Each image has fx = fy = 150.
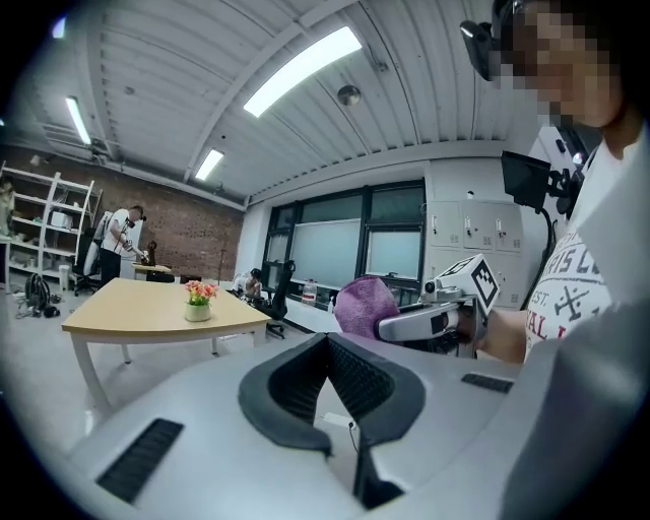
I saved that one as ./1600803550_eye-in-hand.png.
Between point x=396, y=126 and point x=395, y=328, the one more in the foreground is point x=395, y=328.
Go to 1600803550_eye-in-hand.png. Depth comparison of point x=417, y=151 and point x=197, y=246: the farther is point x=197, y=246.
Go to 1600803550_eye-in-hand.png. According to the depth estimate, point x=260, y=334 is 0.86 m from the camera.
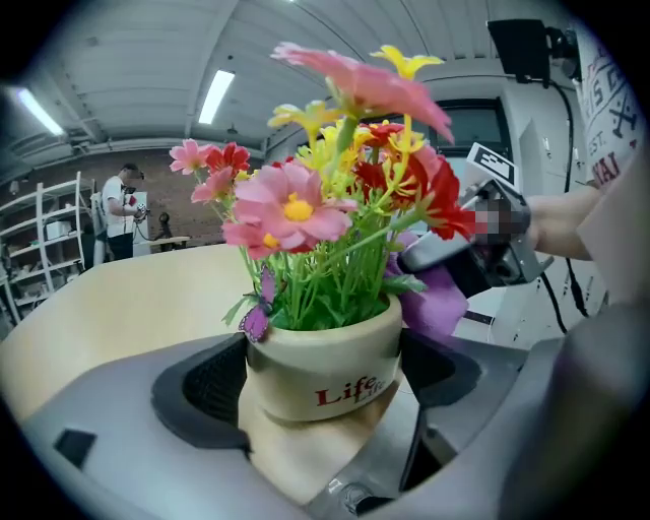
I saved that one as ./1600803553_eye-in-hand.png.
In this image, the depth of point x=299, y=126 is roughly 2.46 m.
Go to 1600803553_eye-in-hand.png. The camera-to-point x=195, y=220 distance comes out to 2.81 m.
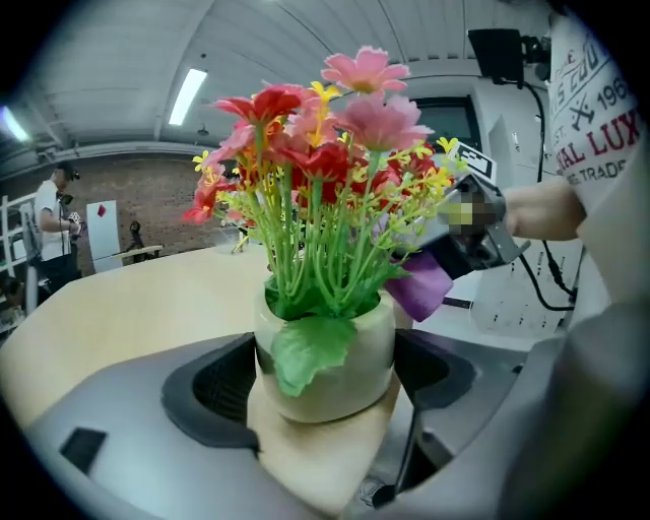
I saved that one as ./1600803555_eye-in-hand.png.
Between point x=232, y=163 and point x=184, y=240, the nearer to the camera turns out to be point x=184, y=240.
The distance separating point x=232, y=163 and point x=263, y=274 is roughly 4.45 m.
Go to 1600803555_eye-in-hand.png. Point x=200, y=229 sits 2.99 m from the camera.
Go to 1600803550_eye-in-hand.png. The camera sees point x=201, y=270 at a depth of 3.64 m.
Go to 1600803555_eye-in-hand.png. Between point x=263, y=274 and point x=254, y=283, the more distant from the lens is point x=263, y=274.
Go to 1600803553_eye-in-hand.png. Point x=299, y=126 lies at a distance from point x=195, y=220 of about 3.01 m.
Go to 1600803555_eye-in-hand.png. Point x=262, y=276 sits 0.37 m from the camera.
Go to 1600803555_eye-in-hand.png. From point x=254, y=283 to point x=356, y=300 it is 0.30 m.
